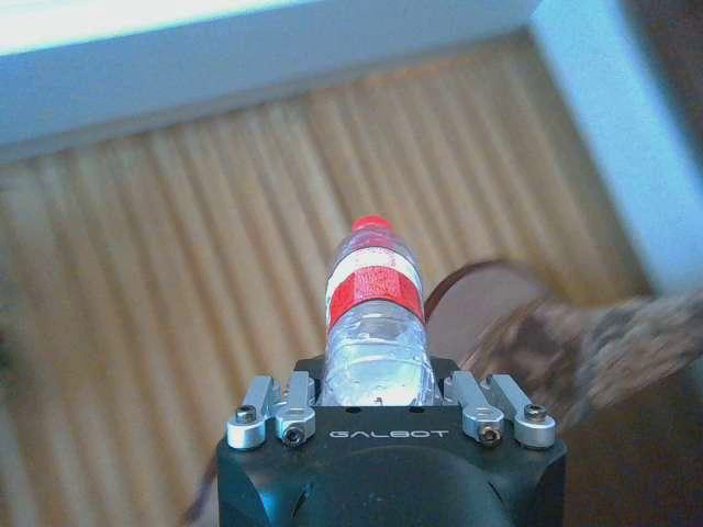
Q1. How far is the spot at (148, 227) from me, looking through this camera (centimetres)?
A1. 159.2 cm

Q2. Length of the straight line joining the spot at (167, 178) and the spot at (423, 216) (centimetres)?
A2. 102.8 cm

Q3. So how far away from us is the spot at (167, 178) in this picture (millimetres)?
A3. 1638 mm

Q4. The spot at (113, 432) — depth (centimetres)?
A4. 142.9 cm

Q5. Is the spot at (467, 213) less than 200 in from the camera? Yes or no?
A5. yes

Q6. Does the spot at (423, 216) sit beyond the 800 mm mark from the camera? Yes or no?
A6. yes

